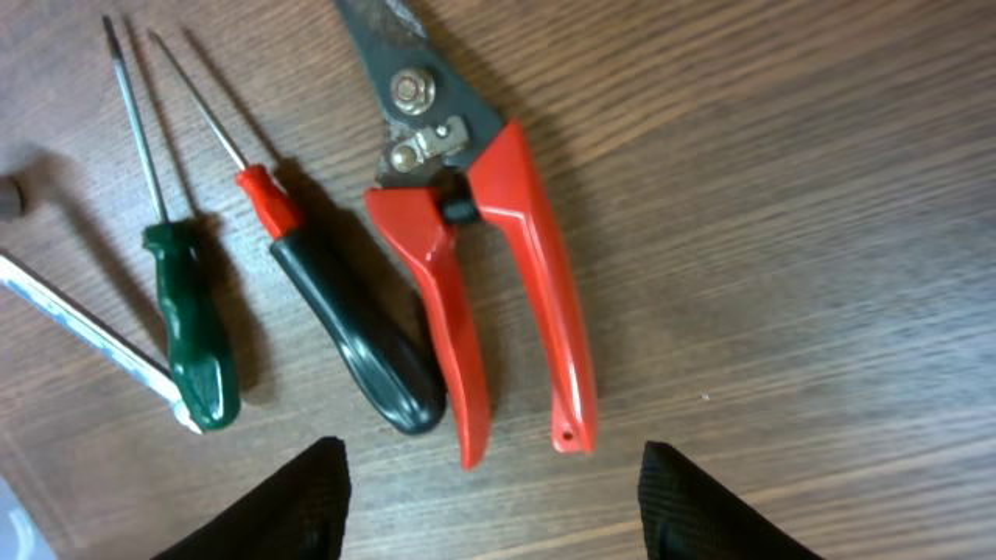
If the image were rotated 180 degrees, which side of the green-handled screwdriver at <203, 366> would the red-and-black screwdriver at <396, 375> be on, right or left?

Left.

Suppose this photo were printed on window glass so it reads correctly from indoors. Seen from outdoors, is the red pliers at <452, 139> to the right or left of the green-handled screwdriver at <203, 366>?

Left.

